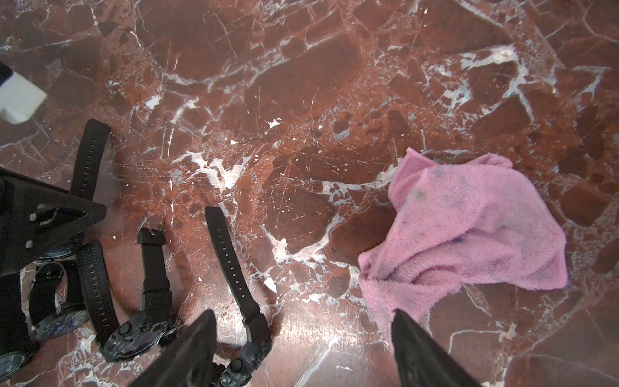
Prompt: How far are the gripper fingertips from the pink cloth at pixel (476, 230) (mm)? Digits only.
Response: 172

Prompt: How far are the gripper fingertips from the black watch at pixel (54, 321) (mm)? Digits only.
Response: 289

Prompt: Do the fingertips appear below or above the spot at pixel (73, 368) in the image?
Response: above

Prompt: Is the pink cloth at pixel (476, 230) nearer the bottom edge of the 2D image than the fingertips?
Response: no

